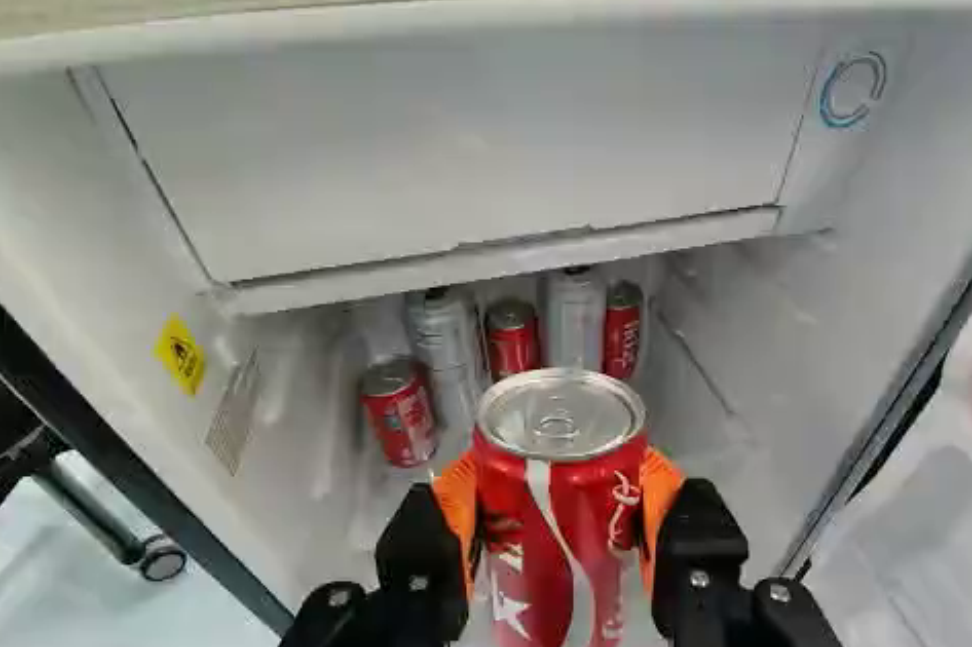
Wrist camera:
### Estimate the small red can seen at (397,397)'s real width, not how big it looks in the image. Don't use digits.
Five centimetres

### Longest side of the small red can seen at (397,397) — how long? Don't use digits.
Ten centimetres

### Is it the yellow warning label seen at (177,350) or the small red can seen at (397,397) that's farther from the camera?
The small red can

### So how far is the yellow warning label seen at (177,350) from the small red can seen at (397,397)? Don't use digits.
Twenty centimetres

